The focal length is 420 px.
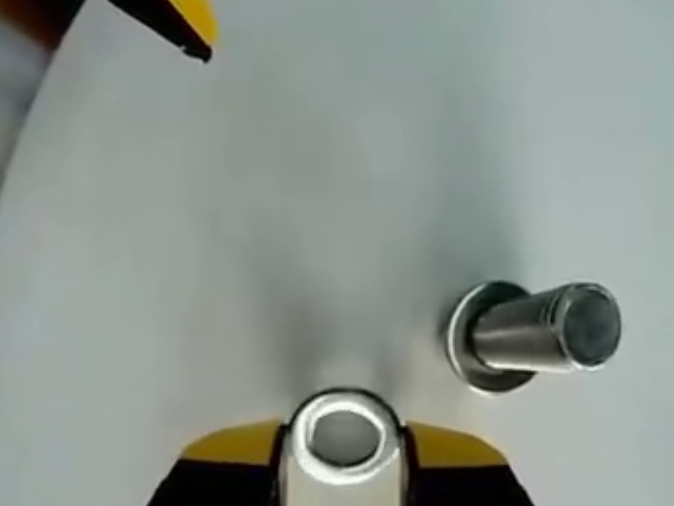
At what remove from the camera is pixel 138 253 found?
14.1 centimetres

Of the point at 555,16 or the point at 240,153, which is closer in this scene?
the point at 240,153

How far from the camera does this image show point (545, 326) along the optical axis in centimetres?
7.6

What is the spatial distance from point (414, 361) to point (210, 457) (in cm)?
7.5

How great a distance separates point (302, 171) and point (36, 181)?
122 millimetres

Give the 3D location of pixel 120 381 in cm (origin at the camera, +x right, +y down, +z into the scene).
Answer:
(-7.8, 4.7, 13.0)

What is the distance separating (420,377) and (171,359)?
85mm

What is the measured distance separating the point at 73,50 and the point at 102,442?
0.19 metres

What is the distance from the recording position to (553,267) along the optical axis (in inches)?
5.52

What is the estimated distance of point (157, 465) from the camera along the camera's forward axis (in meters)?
0.12

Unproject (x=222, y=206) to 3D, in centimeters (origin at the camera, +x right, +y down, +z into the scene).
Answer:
(-4.1, -1.7, 14.5)

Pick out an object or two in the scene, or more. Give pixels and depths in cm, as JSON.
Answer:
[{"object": "large bolt", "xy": [541, 328], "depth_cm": 7.8}, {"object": "large washer", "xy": [345, 403], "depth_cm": 12.2}]

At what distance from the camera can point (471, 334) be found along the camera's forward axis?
0.396ft

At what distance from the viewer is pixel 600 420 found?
12.6 cm

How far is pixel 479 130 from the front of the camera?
0.15 meters

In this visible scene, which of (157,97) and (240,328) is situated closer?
(240,328)

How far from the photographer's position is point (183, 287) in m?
0.14
